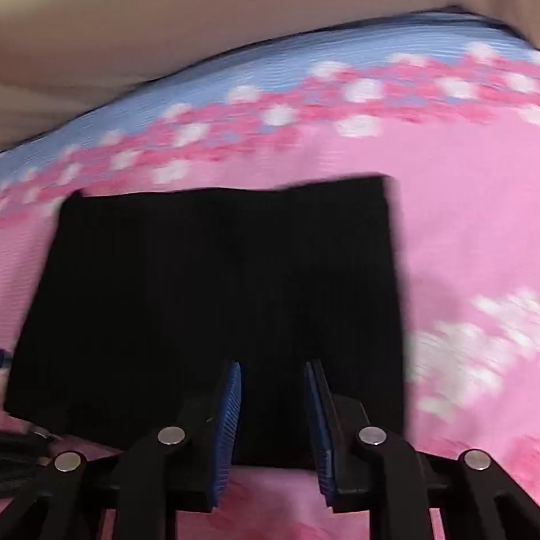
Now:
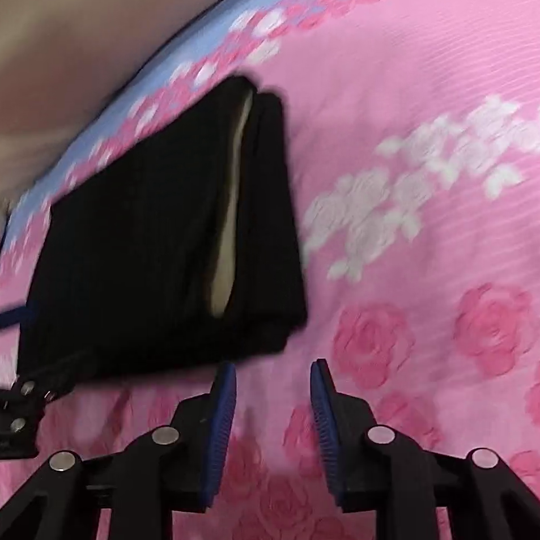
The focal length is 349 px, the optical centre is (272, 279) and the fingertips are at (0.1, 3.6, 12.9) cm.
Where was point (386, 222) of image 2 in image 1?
[473, 373]
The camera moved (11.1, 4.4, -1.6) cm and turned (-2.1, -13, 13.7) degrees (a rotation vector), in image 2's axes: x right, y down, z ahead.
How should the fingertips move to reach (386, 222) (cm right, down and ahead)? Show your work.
In image 1: (473, 373)
Lens distortion: too large to triangulate
Depth: about 16.3 cm
Right of the camera: about 5.6 cm
Down from the camera: about -2.8 cm
From the fingertips = (right, down, depth) - fingertips = (5.6, -2.8, 16.3) - (0.1, 3.6, 12.9) = (5.5, -6.4, 3.4) cm
Between the fingers? no
